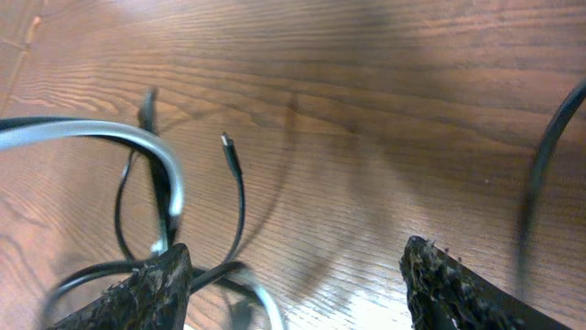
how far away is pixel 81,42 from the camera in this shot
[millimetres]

I'd say 531 mm.

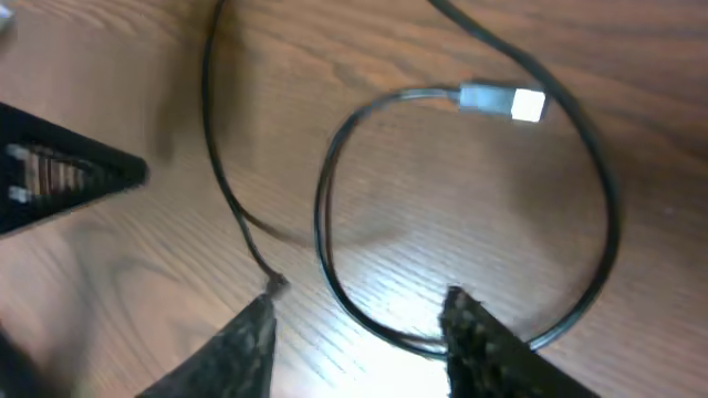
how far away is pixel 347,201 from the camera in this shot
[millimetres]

I'd say 217 mm.

